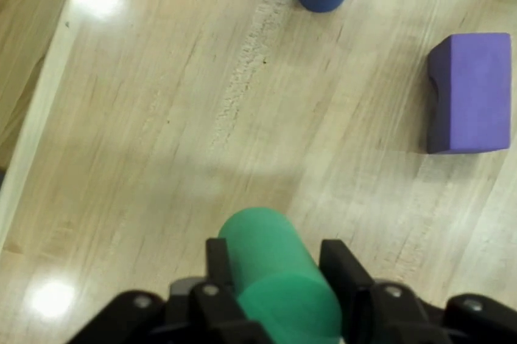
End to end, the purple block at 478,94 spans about 7.9 cm.
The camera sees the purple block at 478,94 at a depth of 29.5 cm.
